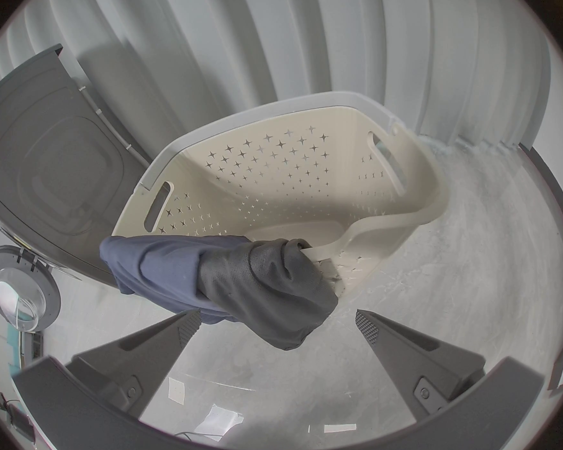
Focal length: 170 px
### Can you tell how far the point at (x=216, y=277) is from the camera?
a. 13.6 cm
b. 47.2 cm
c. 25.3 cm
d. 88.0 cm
a. 13.6 cm

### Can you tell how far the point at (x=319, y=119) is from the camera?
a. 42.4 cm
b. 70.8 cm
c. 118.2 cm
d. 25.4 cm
d. 25.4 cm

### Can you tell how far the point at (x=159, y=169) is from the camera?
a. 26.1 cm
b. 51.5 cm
a. 26.1 cm

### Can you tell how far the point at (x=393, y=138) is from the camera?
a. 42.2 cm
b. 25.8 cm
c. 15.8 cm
c. 15.8 cm

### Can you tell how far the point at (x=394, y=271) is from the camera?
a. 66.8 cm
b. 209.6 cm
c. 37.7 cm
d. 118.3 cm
c. 37.7 cm

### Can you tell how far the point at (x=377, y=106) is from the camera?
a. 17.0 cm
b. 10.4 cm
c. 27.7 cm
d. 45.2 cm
a. 17.0 cm

